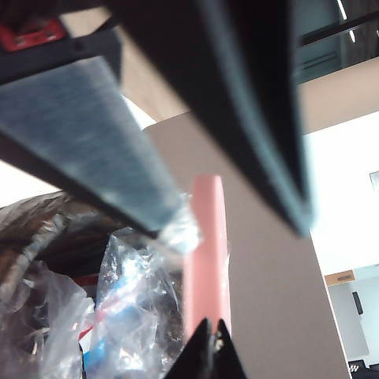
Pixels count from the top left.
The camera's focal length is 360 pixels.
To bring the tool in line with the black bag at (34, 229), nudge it left.
